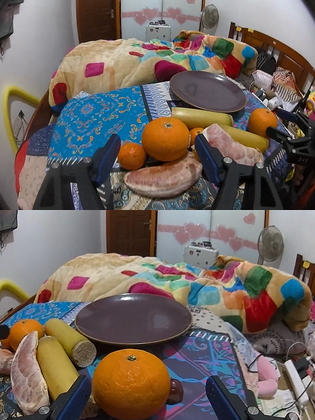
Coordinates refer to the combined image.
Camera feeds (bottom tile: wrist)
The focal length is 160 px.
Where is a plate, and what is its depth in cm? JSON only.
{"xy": [134, 320], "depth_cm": 27.7}
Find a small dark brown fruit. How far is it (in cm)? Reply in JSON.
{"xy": [175, 390], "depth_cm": 14.7}
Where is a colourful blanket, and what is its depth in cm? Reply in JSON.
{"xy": [203, 286], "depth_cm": 57.6}
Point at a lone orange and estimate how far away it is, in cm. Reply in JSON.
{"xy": [131, 384], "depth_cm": 10.7}
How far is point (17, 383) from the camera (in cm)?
11.8
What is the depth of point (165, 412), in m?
0.137
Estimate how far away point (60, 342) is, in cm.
18.4
